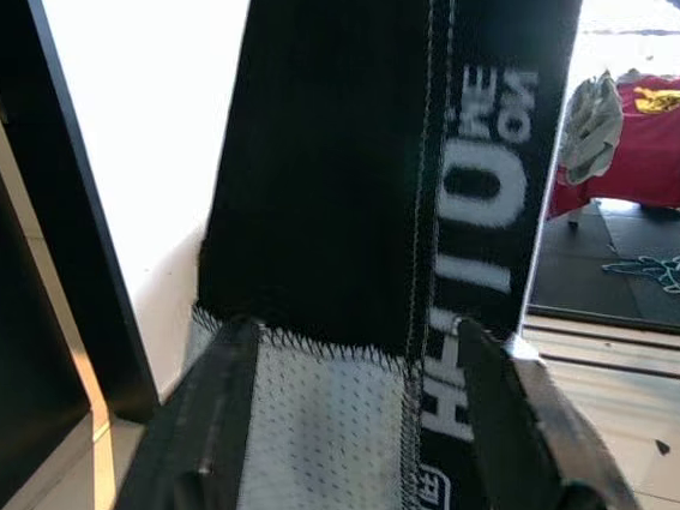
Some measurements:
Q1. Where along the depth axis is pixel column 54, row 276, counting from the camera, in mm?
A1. 993 millimeters

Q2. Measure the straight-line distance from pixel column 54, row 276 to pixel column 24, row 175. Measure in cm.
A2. 21.0 centimeters

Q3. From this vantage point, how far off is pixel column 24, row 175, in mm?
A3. 920 millimeters

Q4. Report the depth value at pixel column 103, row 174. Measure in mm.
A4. 932 millimeters

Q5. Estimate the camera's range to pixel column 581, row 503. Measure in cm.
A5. 6.6 centimeters

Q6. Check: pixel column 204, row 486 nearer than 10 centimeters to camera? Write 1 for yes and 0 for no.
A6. 1

